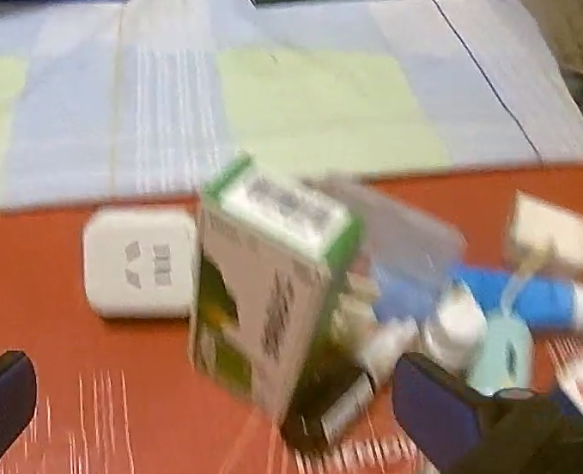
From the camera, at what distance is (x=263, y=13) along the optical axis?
0.519 m

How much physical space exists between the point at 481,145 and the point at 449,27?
0.530ft

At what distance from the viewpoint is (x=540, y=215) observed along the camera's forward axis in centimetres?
37.5

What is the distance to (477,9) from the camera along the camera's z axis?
577mm

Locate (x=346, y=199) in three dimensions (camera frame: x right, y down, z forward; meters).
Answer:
(0.028, -0.019, 0.322)

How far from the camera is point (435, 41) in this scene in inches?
20.84

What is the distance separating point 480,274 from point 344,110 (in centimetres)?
16.0

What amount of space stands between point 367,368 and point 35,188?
21.9cm

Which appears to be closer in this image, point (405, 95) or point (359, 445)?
point (359, 445)

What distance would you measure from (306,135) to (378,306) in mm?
150

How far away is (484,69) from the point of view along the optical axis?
514mm

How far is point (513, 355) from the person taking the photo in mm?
295

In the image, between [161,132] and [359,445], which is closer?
[359,445]

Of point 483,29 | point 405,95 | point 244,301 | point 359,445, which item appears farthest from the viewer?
point 483,29

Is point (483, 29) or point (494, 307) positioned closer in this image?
point (494, 307)

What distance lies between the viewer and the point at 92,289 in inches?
11.68

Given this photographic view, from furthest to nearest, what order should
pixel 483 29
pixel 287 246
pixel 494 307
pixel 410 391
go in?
pixel 483 29, pixel 494 307, pixel 287 246, pixel 410 391

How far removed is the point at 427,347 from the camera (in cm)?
30.0

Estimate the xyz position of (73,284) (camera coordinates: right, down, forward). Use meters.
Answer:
(-0.116, 0.026, 0.326)

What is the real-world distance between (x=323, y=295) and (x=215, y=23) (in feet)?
1.136

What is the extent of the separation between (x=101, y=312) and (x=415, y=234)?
15.8 cm

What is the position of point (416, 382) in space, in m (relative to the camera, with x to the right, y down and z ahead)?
(0.026, 0.030, 0.130)

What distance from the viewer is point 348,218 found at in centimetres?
22.7
